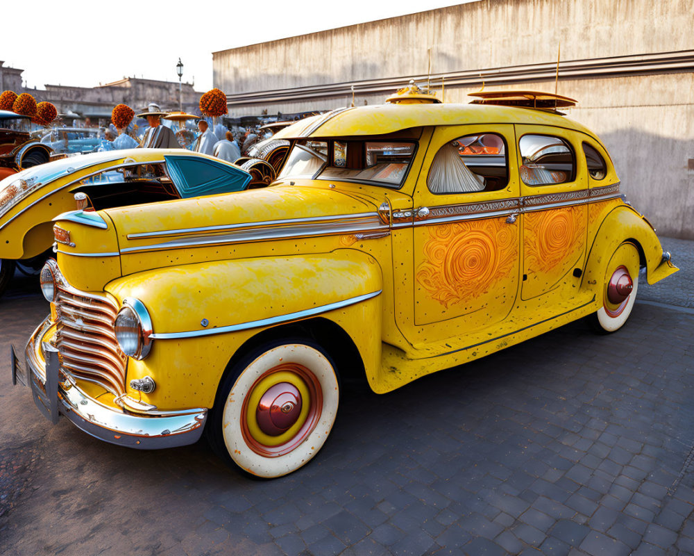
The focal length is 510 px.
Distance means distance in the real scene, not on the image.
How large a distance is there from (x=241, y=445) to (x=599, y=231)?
11.2 ft

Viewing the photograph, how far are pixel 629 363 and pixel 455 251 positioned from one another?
192cm

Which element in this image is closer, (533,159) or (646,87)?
(533,159)

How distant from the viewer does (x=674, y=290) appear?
19.3 feet

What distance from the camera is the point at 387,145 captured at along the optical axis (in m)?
3.44

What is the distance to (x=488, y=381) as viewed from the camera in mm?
3863

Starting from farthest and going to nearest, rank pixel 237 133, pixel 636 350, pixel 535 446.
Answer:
pixel 237 133
pixel 636 350
pixel 535 446

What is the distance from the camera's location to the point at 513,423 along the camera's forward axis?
129 inches

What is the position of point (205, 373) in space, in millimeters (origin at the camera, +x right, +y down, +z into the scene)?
(-657, 442, 2379)

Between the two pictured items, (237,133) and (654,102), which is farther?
(237,133)

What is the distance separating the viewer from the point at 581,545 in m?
2.27

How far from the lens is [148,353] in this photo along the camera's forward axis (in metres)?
2.29

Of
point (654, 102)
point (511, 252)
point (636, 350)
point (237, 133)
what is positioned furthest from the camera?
point (237, 133)

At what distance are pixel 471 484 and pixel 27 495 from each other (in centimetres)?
226

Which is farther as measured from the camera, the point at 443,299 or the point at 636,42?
the point at 636,42

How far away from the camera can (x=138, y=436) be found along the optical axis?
2.28 metres

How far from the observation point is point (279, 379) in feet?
8.73

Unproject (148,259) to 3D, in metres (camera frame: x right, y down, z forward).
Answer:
(-1.00, -0.09, 2.61)

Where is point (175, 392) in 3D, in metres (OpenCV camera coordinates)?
(-0.78, 0.52, 2.33)

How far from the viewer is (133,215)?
2617 millimetres

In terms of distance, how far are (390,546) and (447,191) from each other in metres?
2.10

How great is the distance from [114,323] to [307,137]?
64.1 inches

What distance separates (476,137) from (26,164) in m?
7.84
